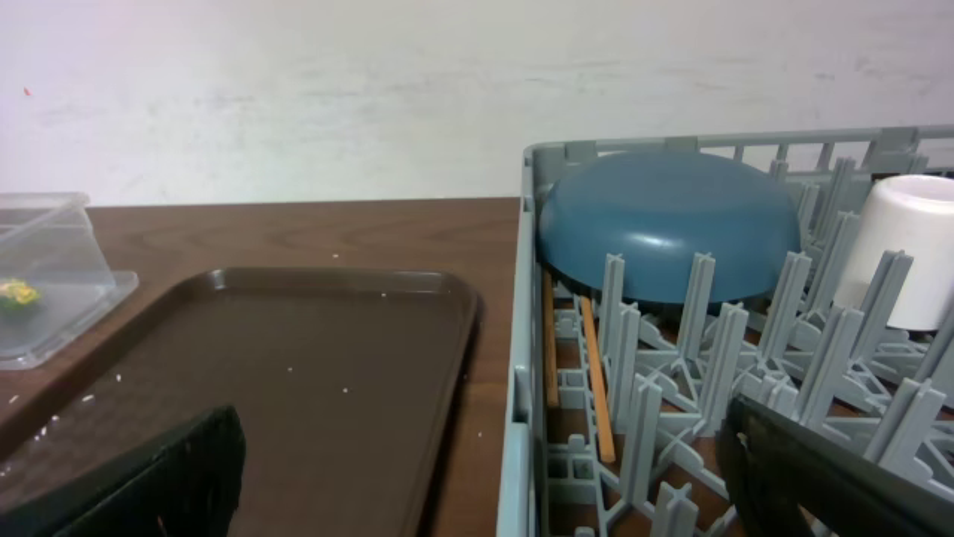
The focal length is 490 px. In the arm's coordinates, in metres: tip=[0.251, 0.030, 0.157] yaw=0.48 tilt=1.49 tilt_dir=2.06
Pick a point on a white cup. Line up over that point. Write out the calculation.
White cup: at (910, 206)
Spot straight below the gripper: below the image
Error right in the image ≈ 0.262 m
Error up in the image ≈ 0.210 m
Image right, in the arm's axes = (cos(yaw), sin(yaw)) = (cos(0.48), sin(0.48)) = (0.887, 0.462)
Image up, in the arm's axes = (-sin(yaw), cos(yaw)) = (-0.462, 0.887)
Move = error right × image right + error up × image up = 0.262 × (0.887, 0.462) + 0.210 × (-0.462, 0.887) = (0.135, 0.307) m
New position = tip + move = (0.251, 0.030) + (0.135, 0.307) = (0.386, 0.337) m
Length of the move = √(0.135² + 0.307²) = 0.335 m
Already lined up (within 0.02 m)? 0.335 ≥ 0.02, so no
